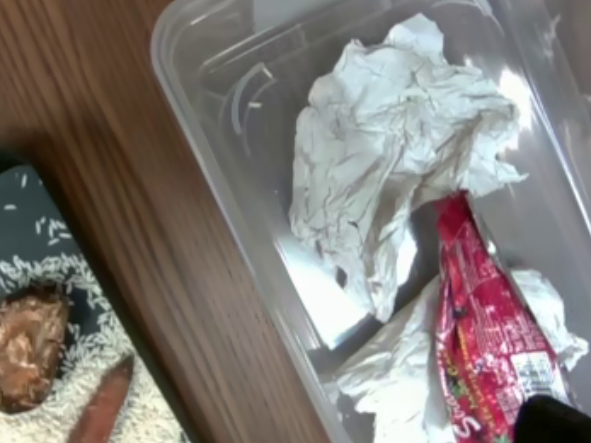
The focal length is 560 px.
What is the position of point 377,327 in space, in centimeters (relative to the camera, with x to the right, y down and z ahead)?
(4.5, 6.0, 31.5)

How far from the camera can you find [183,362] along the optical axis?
1.011 ft

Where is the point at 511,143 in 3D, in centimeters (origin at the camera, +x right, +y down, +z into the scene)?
(11.7, -4.2, 31.1)

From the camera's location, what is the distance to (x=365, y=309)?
0.30 m

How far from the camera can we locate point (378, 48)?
0.912 ft

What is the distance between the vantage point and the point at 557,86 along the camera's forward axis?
306 millimetres

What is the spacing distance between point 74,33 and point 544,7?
0.24 metres

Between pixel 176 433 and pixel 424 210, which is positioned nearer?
pixel 424 210

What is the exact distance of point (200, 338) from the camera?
1.009 feet

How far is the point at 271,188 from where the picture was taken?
0.978 feet

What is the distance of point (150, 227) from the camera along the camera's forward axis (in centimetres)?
29.7

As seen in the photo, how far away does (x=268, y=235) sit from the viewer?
30.2cm

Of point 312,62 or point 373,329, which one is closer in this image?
point 312,62

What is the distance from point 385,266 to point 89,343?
166 mm

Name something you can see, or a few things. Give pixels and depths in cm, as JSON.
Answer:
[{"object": "crumpled napkins", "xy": [389, 152], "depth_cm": 28.7}, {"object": "small red wrapper", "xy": [481, 346], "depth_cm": 28.0}]

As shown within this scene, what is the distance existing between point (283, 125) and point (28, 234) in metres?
0.15

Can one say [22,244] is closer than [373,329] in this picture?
Yes

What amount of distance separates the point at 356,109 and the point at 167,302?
14.5cm
